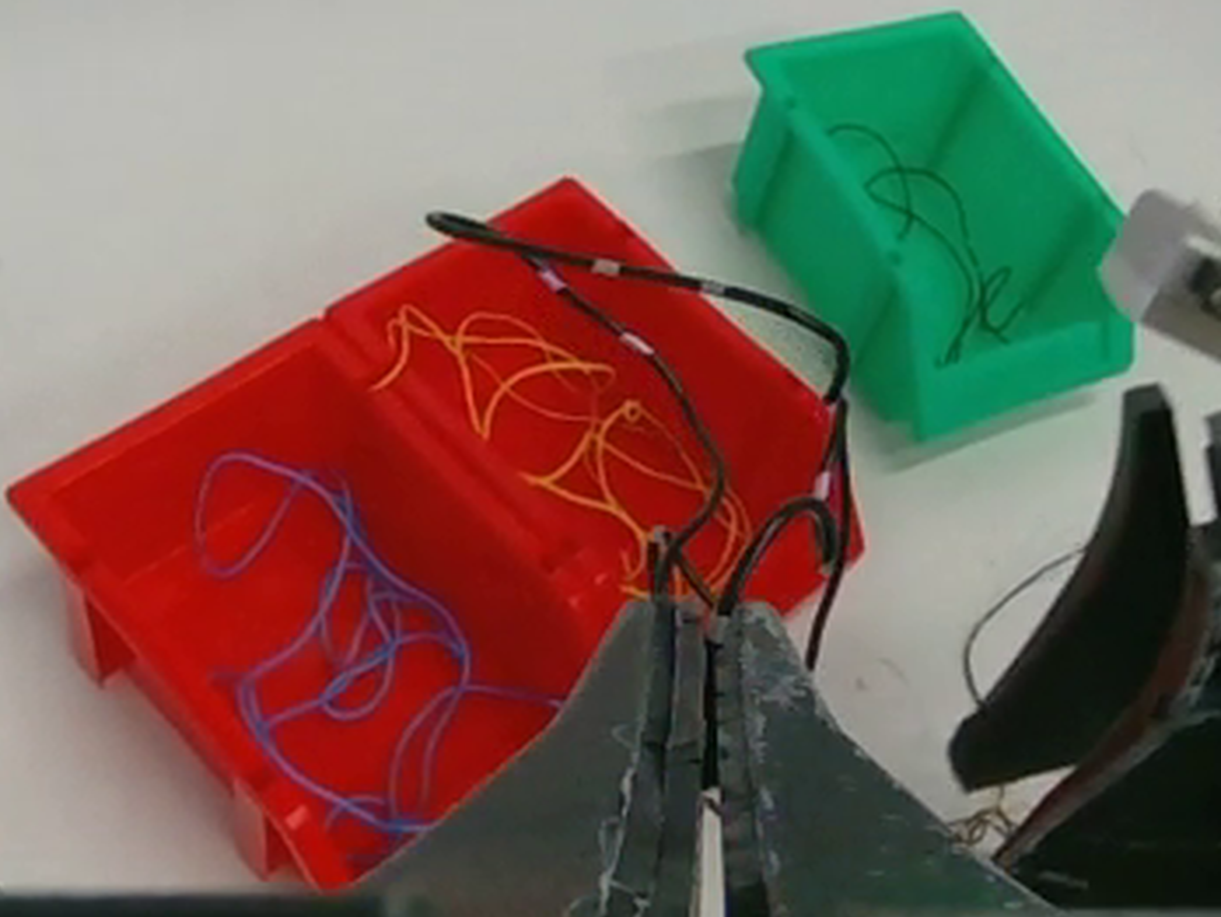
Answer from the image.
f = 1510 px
Input: Which side of the frame should the arm head for if it wants to touch the smaller green plastic bin at (921, 180): right or left?
Output: right
Input: Turning the photo upside down by spinning it 180 degrees, on which side would the smaller green plastic bin at (921, 180) appear, left or right?
Output: left
